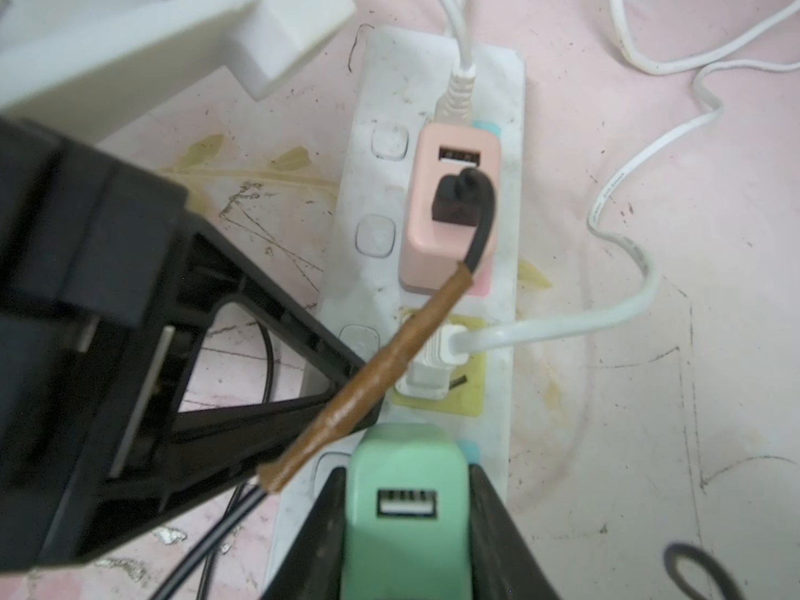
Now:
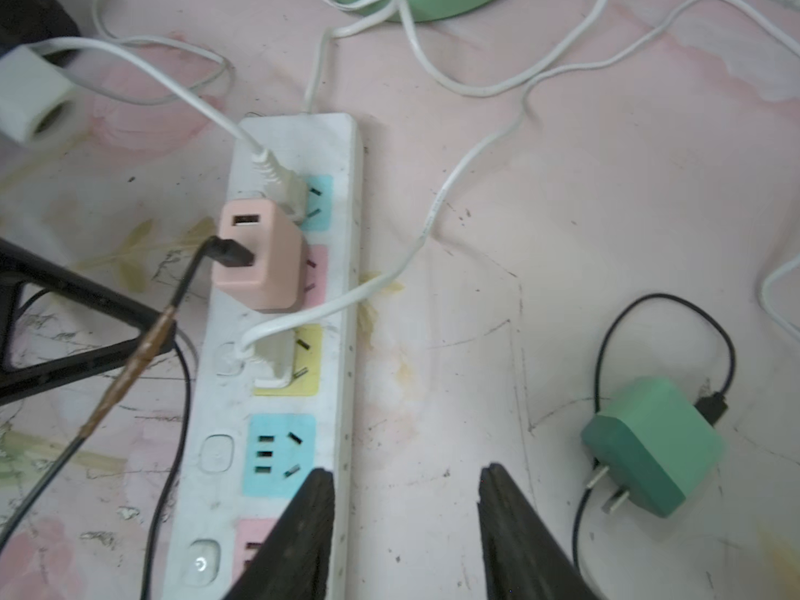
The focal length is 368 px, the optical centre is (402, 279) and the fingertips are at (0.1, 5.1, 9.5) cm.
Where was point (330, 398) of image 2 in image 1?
[498, 423]
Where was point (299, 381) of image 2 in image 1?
[454, 393]
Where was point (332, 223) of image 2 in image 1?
[501, 188]
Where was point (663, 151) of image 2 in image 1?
out of view
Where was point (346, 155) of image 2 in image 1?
[517, 103]
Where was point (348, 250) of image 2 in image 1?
[518, 227]
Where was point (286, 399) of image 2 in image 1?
[437, 416]
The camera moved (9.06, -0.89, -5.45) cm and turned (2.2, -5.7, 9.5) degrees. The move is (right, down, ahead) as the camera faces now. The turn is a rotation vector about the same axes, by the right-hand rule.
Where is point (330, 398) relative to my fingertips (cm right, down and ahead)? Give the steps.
Match in image 1: (498, 423)
Lens distortion: small
With the camera's turn undone = (498, 423) rotated by (-2.2, 5.7, -9.5) degrees = (565, 423)
Parallax in x = 565 − 330 = 235 px
Pixels from centre = 565 − 402 = 163 px
Depth = (focal length × move right − pixels from centre × move ahead) / parallax = (368 × 9.06 − 163 × (-5.45)) / 235 = (3334.08 − (-888.35)) / 235 = 4222.43 / 235 = 18.0 cm
Right of the camera ≈ -3.5 cm
Down from the camera ≈ 5.4 cm
From the fingertips = (right, down, depth) − fingertips = (-3.5, 5.4, 18.0) − (0.1, 5.1, 9.5) = (-3.6, 0.3, 8.5) cm
Between the fingers? no
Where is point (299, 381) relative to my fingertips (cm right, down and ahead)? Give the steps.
Match in image 1: (454, 393)
Lens distortion: small
With the camera's turn undone = (454, 393) rotated by (-2.2, 5.7, -9.5) degrees = (513, 398)
Parallax in x = 513 − 299 = 214 px
Pixels from centre = 513 − 402 = 111 px
Depth = (focal length × move right − pixels from centre × move ahead) / parallax = (368 × 9.06 − 111 × (-5.45)) / 214 = (3334.08 − (-604.95)) / 214 = 3939.03 / 214 = 18.4 cm
Right of the camera ≈ -5.2 cm
Down from the camera ≈ 4.8 cm
From the fingertips = (right, down, depth) − fingertips = (-5.2, 4.8, 18.4) − (0.1, 5.1, 9.5) = (-5.3, -0.3, 8.9) cm
Between the fingers? no
